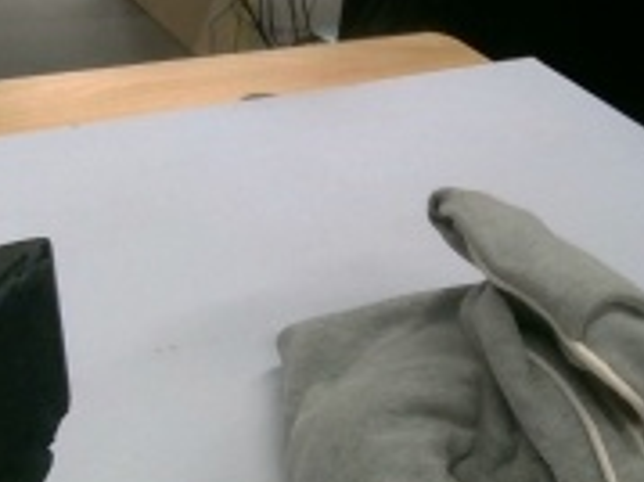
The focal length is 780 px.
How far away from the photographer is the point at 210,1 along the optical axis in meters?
1.680

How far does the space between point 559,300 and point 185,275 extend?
196 mm

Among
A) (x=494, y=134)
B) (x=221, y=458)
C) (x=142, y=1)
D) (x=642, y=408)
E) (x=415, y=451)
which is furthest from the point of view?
(x=142, y=1)

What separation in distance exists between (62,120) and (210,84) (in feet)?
0.359

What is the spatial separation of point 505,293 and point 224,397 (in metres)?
0.128

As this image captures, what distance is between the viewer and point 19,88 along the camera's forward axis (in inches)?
19.00

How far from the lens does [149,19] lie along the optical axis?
1942mm

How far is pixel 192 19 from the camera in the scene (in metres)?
1.763

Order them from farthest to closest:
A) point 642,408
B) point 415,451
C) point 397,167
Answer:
point 397,167
point 415,451
point 642,408

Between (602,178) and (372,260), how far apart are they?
20.6cm

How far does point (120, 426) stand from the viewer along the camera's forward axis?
282 millimetres

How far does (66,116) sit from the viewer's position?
464 millimetres

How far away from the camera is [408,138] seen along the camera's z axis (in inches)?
19.46

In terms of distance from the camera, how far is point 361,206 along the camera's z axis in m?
0.423

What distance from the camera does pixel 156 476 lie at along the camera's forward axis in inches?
10.60

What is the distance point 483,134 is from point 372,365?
11.88 inches

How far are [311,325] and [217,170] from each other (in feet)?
0.513

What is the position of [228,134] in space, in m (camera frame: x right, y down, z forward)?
(-0.054, -0.062, 0.455)

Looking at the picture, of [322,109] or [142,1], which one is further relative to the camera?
[142,1]

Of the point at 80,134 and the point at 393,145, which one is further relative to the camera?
the point at 393,145

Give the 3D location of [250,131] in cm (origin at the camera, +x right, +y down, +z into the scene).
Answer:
(-4.2, -6.6, 46.3)

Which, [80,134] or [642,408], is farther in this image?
[80,134]

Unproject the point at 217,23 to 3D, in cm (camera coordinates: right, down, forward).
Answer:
(-23.0, -48.2, 171.1)
